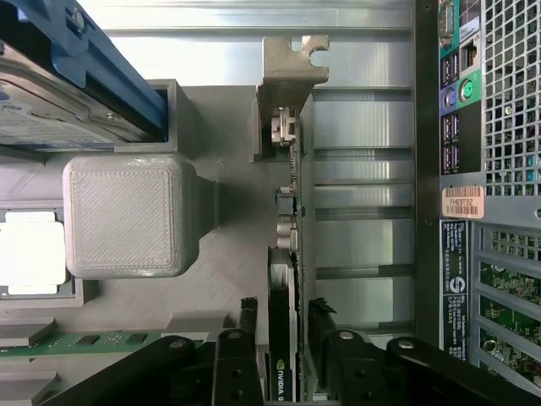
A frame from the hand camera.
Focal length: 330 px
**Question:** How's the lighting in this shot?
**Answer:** Bright, with glare on pale surfaces

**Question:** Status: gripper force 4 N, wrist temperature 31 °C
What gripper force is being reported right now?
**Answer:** The reported gripper force is 4 N.

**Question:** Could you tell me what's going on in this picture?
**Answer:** Black gripper fingers are positioned around an upright graphics card in a grey fixture, with various computer parts in holders to the left and an open-backed computer case to the right.

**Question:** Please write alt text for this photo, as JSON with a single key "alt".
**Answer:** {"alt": "Overhead view of black gripper fingers around an upright graphics card, with computer parts in grey holders and a computer case alongside"}

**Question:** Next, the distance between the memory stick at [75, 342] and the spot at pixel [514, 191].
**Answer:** About 10 inches apart.

